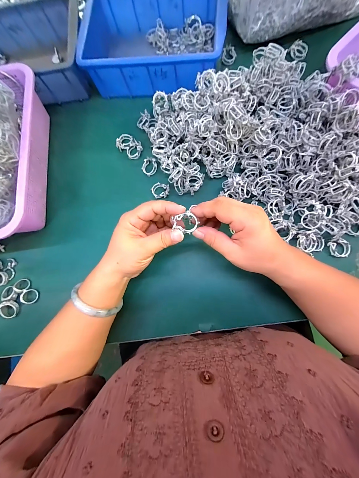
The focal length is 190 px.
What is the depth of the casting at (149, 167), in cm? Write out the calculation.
Endpoints: (149, 157), (149, 176)
Physical size ≈ 3.4 cm
Size in the image = 176 - 157 = 19 px
Depth = focal length * physical size / size in the image = 190 * 3.4 / 19 = 34.0 cm
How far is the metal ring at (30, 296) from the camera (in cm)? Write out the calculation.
Endpoints: (19, 296), (39, 296)
Physical size ≈ 3.3 cm
Size in the image = 39 - 19 = 20 px
Depth = focal length * physical size / size in the image = 190 * 3.3 / 20 = 31.4 cm
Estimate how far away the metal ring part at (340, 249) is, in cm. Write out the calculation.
Endpoints: (327, 246), (350, 246)
Physical size ≈ 3.4 cm
Size in the image = 350 - 327 = 23 px
Depth = focal length * physical size / size in the image = 190 * 3.4 / 23 = 28.1 cm
